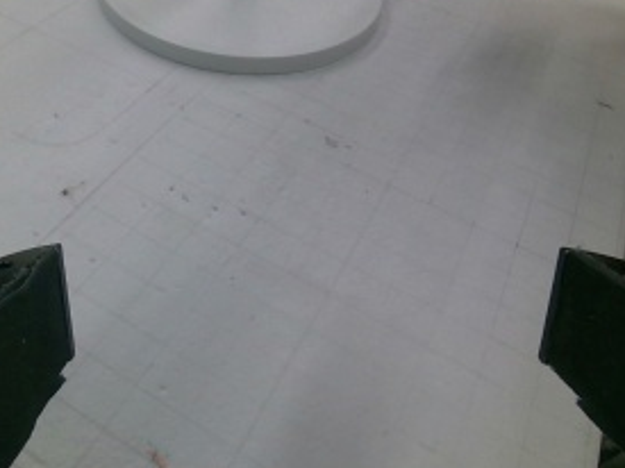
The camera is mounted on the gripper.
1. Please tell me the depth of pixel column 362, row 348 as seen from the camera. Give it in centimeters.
21.5 centimeters
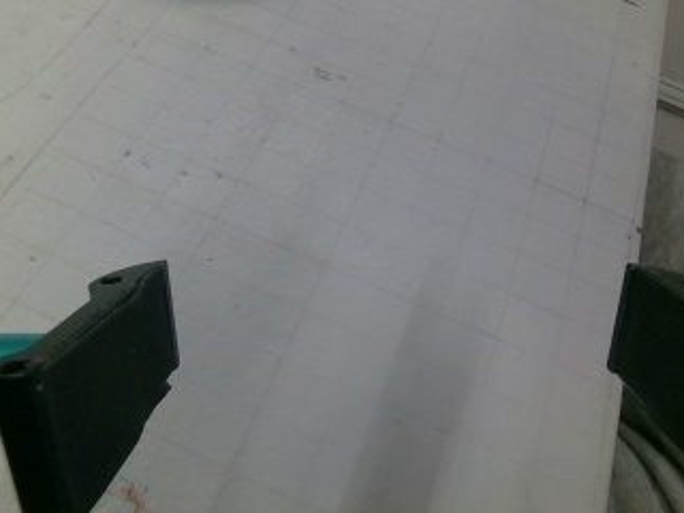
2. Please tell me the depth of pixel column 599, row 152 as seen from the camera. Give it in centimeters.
22.2 centimeters
